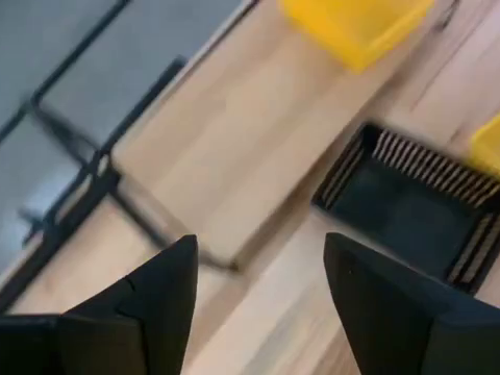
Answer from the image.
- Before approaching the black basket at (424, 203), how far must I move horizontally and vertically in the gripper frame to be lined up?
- right 0.197 m, down 0.080 m
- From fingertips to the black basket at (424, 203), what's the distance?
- 0.318 m
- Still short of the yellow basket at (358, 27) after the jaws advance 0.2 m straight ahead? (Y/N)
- Y
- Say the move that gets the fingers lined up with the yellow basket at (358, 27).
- right 0.143 m, up 0.102 m
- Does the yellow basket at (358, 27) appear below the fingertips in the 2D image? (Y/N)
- N
